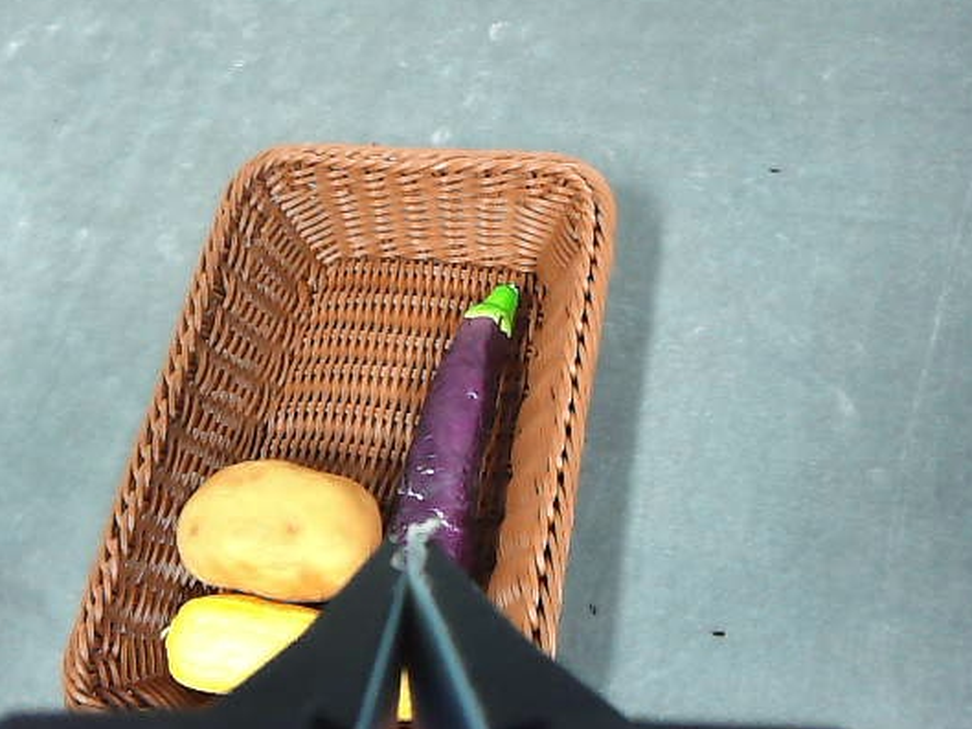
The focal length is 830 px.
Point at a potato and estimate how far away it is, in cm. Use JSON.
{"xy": [278, 529], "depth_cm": 33.1}
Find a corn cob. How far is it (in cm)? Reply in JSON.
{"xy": [230, 639], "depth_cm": 33.4}
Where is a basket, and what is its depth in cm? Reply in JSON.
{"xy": [561, 344], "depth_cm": 35.9}
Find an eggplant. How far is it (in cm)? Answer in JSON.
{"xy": [454, 426], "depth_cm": 35.7}
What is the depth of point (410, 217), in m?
0.421
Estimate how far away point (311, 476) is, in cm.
34.5
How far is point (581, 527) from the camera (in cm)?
38.2
